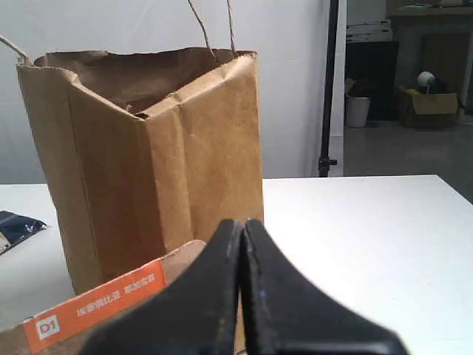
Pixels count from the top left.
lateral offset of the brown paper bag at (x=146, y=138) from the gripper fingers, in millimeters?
Best guess: 56 millimeters to the left.

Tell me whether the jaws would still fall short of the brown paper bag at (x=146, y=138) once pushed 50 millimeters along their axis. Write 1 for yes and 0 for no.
1

